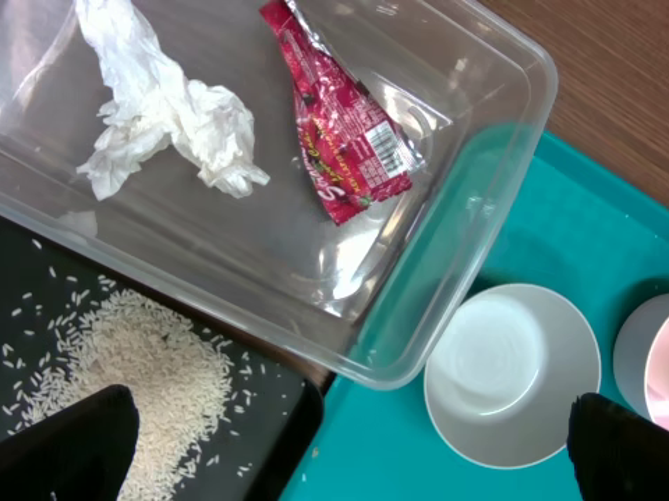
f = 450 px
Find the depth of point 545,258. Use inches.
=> 12.9 in
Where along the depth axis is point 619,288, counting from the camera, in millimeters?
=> 336 mm
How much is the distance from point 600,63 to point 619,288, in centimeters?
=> 17.2 cm
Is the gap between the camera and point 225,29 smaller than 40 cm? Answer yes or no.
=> yes
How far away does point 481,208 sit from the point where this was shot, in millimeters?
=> 220 mm
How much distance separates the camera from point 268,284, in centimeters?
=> 31.1 cm
